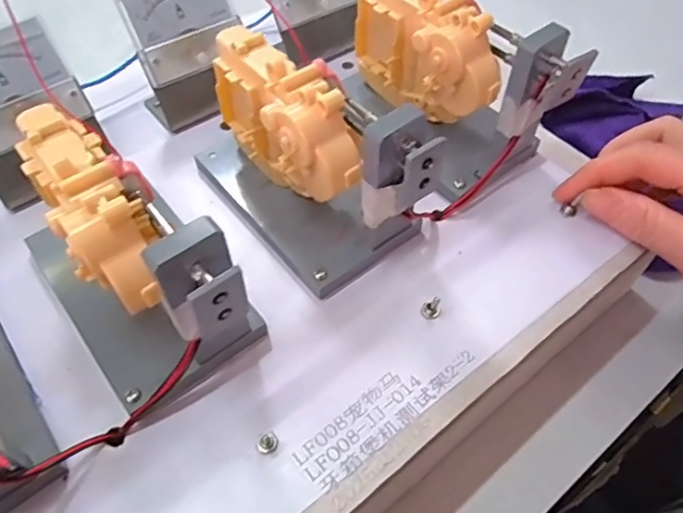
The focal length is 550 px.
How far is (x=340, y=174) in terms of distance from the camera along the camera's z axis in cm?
24.6

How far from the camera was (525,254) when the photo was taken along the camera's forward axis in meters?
0.289

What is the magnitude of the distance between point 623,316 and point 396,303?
0.168 m

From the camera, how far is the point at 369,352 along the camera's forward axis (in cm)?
25.5

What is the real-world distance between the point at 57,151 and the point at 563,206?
0.824ft

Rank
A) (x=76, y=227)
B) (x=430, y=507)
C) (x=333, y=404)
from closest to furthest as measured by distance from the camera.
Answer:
(x=76, y=227)
(x=333, y=404)
(x=430, y=507)

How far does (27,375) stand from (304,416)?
0.127 m

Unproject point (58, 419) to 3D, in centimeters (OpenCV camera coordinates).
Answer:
(-12.0, 6.9, 23.5)

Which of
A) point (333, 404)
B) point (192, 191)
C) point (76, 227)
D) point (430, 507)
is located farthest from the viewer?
point (192, 191)

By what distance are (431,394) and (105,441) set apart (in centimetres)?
14.0

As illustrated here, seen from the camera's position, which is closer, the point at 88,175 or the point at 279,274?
the point at 88,175

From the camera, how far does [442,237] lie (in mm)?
296

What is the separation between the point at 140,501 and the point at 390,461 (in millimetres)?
100

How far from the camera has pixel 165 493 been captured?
0.719ft

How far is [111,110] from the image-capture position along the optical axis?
1.192 ft

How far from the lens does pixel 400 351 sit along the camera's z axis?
256mm

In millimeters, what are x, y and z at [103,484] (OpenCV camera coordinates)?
(-95, 91, 222)

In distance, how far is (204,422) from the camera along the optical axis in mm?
235

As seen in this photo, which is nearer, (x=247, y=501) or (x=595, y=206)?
(x=247, y=501)

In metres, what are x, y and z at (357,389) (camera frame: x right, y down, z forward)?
(0.007, 0.059, 0.245)

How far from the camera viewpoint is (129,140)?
0.342m

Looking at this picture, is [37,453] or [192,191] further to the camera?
[192,191]

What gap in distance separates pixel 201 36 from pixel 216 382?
209mm
